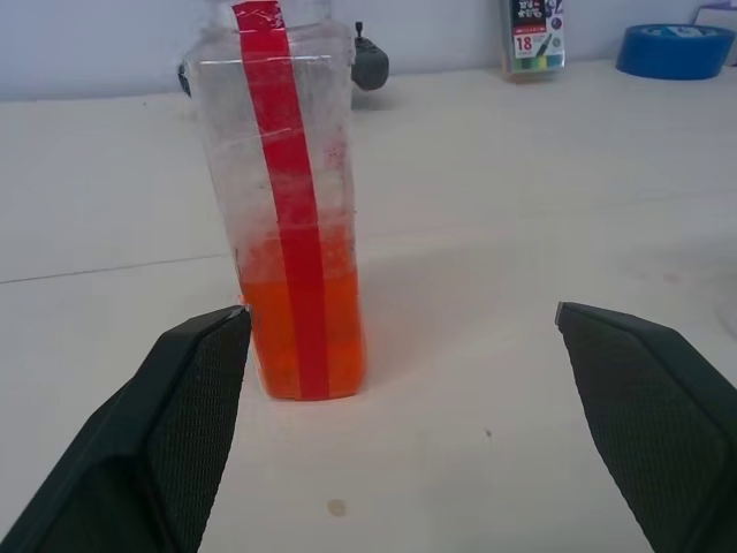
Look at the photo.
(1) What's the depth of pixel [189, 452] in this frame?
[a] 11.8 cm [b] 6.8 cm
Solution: [b]
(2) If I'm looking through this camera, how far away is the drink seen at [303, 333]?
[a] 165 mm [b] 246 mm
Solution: [a]
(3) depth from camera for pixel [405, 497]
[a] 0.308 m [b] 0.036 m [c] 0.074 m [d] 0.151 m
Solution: [d]
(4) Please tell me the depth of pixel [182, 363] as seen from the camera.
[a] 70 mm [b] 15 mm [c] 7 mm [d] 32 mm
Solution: [a]
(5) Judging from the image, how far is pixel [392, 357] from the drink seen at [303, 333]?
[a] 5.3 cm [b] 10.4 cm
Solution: [a]
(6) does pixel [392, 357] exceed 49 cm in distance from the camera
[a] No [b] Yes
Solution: [a]
